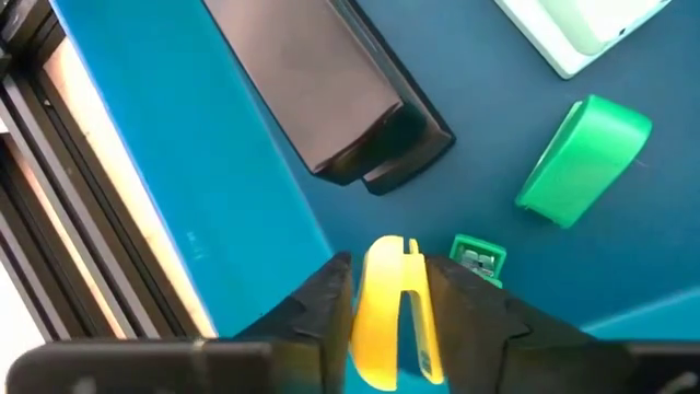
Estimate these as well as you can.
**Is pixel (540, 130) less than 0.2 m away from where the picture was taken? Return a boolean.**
True

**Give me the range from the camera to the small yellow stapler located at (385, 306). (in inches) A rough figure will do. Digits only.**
4

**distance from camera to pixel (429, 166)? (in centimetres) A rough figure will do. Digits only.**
13

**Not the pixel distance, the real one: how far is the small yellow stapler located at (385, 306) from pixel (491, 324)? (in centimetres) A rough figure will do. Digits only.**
3

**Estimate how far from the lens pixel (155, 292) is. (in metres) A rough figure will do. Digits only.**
0.18

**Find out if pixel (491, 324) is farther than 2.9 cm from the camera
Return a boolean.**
True

